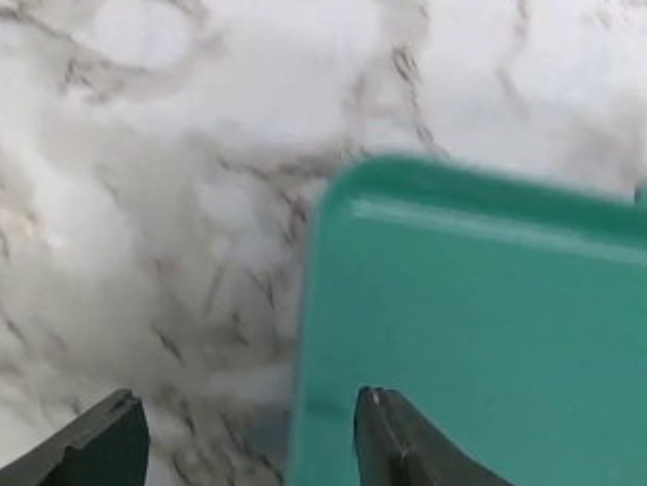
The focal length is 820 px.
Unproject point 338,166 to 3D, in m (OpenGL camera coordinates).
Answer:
(0.005, 0.028, -0.311)

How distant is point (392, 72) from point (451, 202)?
3.73 inches

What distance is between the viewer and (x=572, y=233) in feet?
0.83

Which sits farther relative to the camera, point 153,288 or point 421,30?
point 421,30

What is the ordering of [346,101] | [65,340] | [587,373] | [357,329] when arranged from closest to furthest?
[357,329], [587,373], [65,340], [346,101]

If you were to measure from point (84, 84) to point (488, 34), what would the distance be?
15.5 cm

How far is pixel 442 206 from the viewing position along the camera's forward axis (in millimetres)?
240

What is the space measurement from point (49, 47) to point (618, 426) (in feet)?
0.74

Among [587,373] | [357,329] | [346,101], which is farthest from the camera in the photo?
[346,101]

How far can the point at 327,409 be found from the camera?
21.5 centimetres

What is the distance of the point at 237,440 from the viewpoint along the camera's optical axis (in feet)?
0.98

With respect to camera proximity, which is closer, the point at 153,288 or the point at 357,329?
the point at 357,329

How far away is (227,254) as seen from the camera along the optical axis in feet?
0.98

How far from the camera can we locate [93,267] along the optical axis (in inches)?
11.30

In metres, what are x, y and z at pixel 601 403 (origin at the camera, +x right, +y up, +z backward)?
(0.085, -0.049, -0.250)

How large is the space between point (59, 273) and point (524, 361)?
159mm

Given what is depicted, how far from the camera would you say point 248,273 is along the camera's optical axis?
0.988 ft

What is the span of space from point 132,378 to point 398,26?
6.48 inches

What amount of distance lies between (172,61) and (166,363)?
108 mm

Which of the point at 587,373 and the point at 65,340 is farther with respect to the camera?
the point at 65,340

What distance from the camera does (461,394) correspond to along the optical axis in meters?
0.23

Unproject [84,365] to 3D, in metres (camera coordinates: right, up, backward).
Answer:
(-0.085, -0.043, -0.285)

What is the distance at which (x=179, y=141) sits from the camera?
29.6 cm
